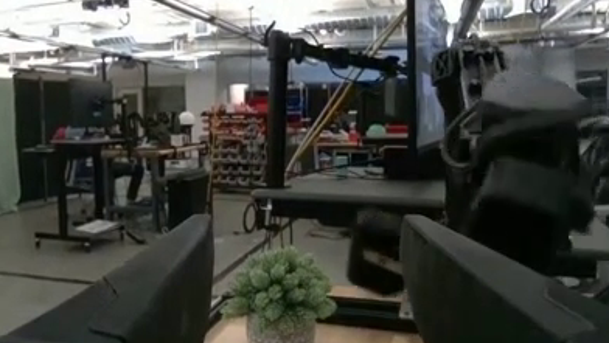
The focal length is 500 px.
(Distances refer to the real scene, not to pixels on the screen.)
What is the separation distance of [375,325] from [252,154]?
4477 millimetres

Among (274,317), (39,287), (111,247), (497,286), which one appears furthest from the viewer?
(111,247)

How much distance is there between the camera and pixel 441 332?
0.089 m

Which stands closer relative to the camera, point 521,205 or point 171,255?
point 171,255

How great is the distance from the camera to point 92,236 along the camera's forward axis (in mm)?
4111

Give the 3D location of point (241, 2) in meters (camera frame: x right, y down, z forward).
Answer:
(-0.680, -1.813, 5.257)

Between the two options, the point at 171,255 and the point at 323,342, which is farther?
the point at 323,342

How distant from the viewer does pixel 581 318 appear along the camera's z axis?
66mm

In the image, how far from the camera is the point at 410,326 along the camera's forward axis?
2.586 ft

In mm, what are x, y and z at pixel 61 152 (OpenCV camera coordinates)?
(-2173, -165, 4306)

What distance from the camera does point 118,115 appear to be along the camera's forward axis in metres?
4.736

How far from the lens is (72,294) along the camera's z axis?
3031 mm

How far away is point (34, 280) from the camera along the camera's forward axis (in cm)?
323.3

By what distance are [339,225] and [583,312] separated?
1141mm

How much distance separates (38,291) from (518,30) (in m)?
4.809

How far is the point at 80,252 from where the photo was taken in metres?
3.834

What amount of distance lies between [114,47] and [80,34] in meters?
0.390

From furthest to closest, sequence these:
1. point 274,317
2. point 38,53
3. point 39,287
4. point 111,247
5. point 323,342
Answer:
point 38,53, point 111,247, point 39,287, point 323,342, point 274,317

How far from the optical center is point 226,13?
535.0 centimetres

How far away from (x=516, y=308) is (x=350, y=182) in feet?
4.179

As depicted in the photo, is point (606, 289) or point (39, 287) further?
point (39, 287)

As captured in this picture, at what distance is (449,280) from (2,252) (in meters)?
4.510

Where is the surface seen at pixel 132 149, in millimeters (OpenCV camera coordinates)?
(-1616, -205, 4593)
